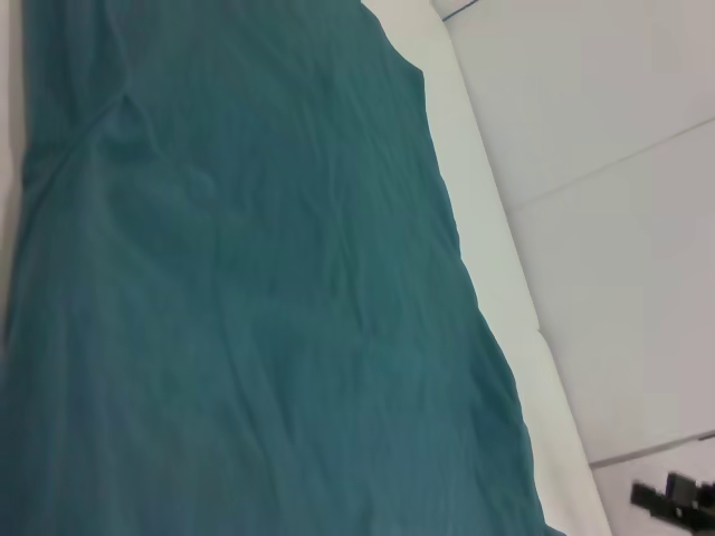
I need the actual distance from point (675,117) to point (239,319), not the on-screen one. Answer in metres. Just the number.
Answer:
0.783
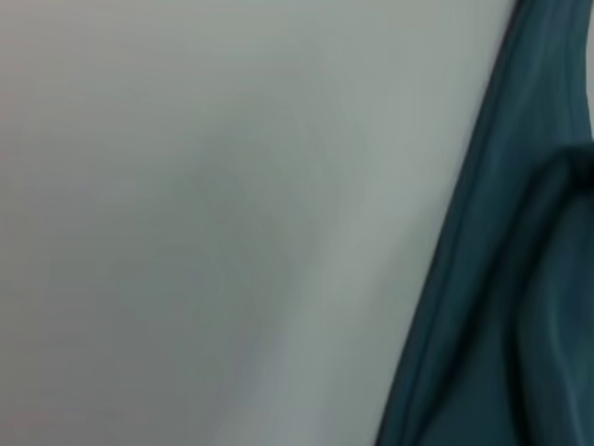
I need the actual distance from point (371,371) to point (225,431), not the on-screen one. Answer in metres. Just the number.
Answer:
0.058
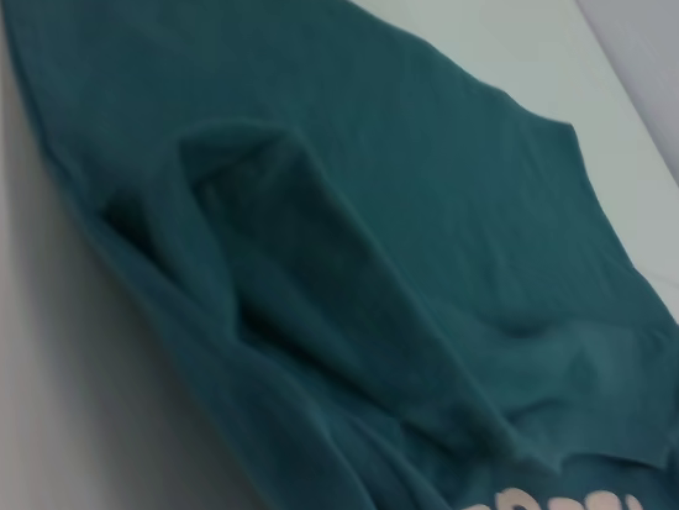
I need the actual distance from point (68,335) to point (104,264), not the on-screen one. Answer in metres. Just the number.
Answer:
0.030
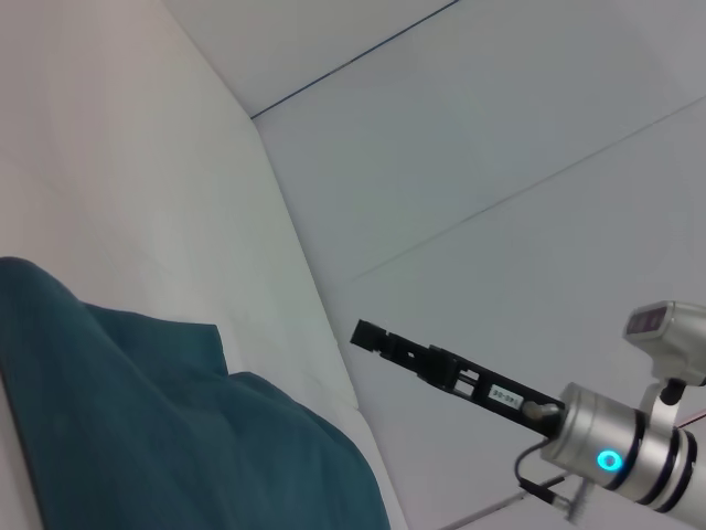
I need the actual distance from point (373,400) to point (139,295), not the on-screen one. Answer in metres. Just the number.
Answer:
0.524
